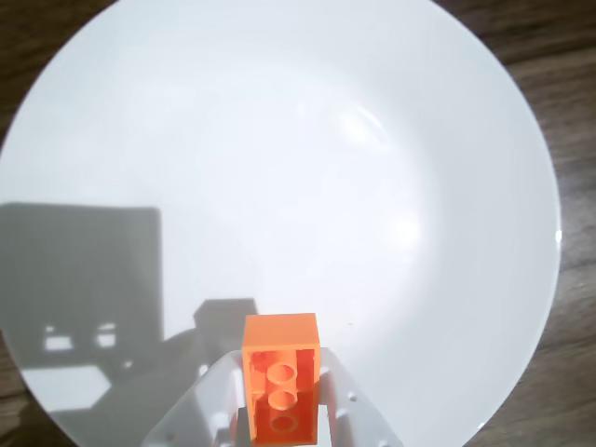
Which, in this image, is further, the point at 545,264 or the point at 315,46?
the point at 315,46

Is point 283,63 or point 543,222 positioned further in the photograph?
point 283,63

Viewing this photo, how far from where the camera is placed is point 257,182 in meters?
0.127

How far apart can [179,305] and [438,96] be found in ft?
0.405

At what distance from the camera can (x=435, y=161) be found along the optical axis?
4.78 inches

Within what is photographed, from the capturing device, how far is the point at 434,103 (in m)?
0.121

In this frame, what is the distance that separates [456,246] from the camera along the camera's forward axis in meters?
0.116

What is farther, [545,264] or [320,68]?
[320,68]

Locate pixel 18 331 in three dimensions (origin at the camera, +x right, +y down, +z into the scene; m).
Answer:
(-0.083, 0.028, 0.106)

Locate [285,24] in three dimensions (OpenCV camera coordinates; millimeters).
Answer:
(5, -85, 125)

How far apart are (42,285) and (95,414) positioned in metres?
0.046

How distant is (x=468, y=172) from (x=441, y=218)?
19mm

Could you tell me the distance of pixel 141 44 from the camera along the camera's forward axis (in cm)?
12.0

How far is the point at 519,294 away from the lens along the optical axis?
106 millimetres

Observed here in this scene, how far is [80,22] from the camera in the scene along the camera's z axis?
14.1cm

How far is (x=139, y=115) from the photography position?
124 mm

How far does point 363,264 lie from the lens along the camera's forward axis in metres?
0.121

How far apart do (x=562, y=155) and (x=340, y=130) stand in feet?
0.294

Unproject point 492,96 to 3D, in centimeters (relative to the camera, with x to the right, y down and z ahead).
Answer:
(7.9, -5.3, 11.6)

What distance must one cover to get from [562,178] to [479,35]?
6.7 centimetres

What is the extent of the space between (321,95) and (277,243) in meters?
0.061
